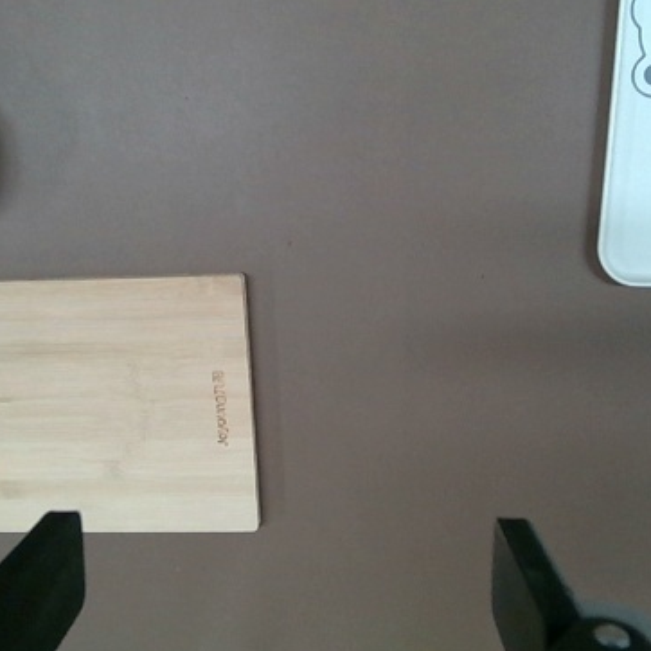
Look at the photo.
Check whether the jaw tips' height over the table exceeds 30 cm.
Yes
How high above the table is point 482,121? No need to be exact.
0 cm
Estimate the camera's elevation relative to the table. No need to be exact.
59 cm
